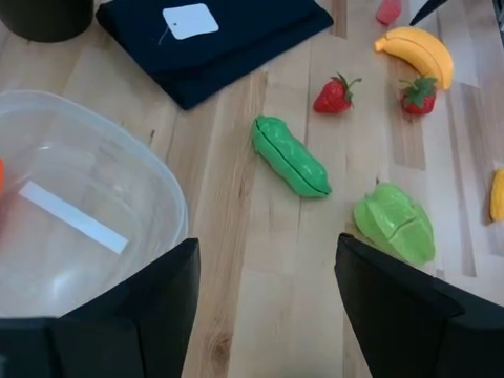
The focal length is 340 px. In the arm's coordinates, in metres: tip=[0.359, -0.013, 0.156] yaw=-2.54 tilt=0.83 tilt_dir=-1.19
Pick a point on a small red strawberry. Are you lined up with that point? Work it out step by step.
Small red strawberry: pixel (334, 99)
Spot straight below the gripper: (198, 312)
Gap right in the picture ≈ 0.118 m
Gap up in the picture ≈ 0.195 m
Picture right, in the arm's axes = (cos(yaw), sin(yaw)) = (cos(-2.54), sin(-2.54)) = (-0.824, -0.566)
Picture up, in the arm's axes = (-sin(yaw), cos(yaw)) = (0.566, -0.824)
Move = gap right · picture right + gap up · picture up = 0.118 · (-0.824, -0.566) + 0.195 · (0.566, -0.824) = (0.013, -0.227) m
New position = tip + move = (0.359, -0.013) + (0.013, -0.227) = (0.372, -0.240) m
Distance to move = √(0.013² + (-0.227)²) = 0.227 m
Lined up (within 0.02 m)? 0.227 ≥ 0.02, so no
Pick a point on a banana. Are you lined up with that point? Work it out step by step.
Banana: pixel (406, 42)
Spot straight below the gripper: (198, 312)
Gap right in the picture ≈ 0.216 m
Gap up in the picture ≈ 0.290 m
Picture right, in the arm's axes = (cos(yaw), sin(yaw)) = (cos(-2.54), sin(-2.54)) = (-0.824, -0.566)
Picture up, in the arm's axes = (-sin(yaw), cos(yaw)) = (0.566, -0.824)
Move = gap right · picture right + gap up · picture up = 0.216 · (-0.824, -0.566) + 0.290 · (0.566, -0.824) = (-0.014, -0.361) m
New position = tip + move = (0.359, -0.013) + (-0.014, -0.361) = (0.345, -0.374) m
Distance to move = √((-0.014)² + (-0.361)²) = 0.361 m
Lined up (within 0.02 m)? 0.361 ≥ 0.02, so no
